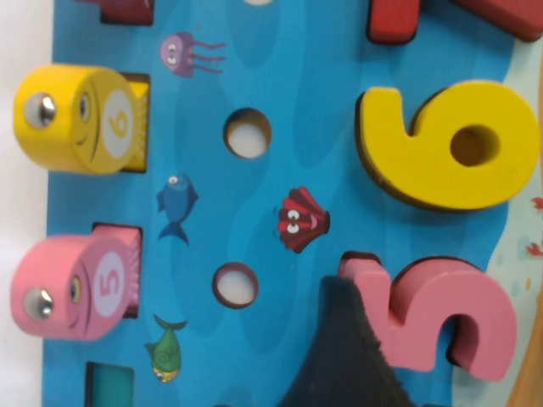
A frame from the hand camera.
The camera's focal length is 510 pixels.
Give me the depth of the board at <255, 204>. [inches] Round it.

about 5 inches

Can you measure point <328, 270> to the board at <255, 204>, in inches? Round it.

about 1 inch

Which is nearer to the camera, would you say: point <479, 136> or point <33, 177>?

point <479, 136>

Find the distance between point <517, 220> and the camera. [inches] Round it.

about 5 inches

